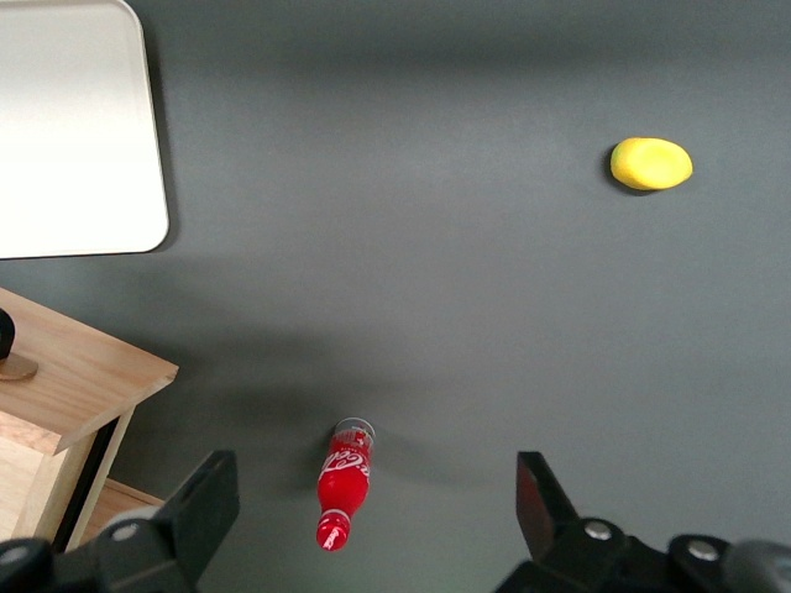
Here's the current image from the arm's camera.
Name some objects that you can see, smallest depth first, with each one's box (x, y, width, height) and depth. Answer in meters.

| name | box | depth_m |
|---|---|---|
| wooden drawer box | [0, 289, 178, 260] | 0.283 |
| red coca-cola bottle | [316, 418, 58, 133] | 0.470 |
| yellow lemon | [611, 137, 82, 53] | 0.501 |
| white tray | [0, 0, 168, 258] | 0.537 |

